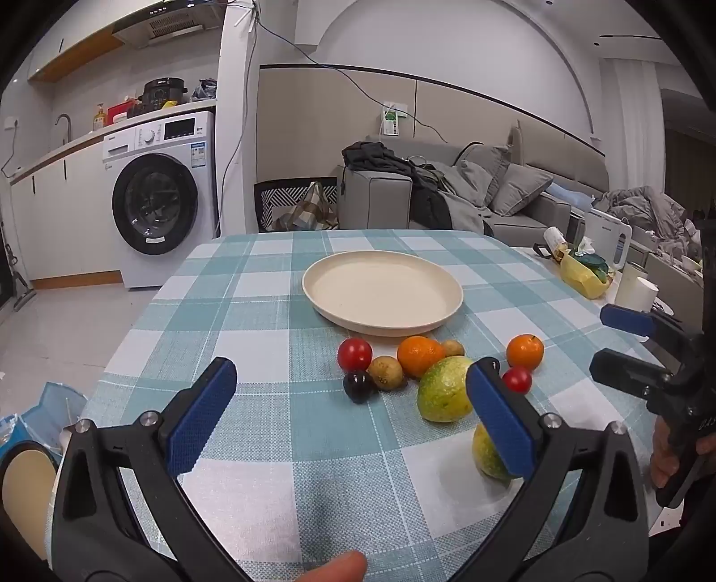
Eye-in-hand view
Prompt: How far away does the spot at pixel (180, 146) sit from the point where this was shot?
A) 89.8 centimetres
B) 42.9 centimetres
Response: A

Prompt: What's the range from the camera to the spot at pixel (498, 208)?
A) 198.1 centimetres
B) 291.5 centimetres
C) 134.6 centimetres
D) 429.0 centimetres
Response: C

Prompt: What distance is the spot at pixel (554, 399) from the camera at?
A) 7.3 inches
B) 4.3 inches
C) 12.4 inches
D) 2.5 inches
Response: A

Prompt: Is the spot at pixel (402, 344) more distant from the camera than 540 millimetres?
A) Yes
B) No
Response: B

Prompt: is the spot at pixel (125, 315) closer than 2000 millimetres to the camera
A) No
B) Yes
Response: B

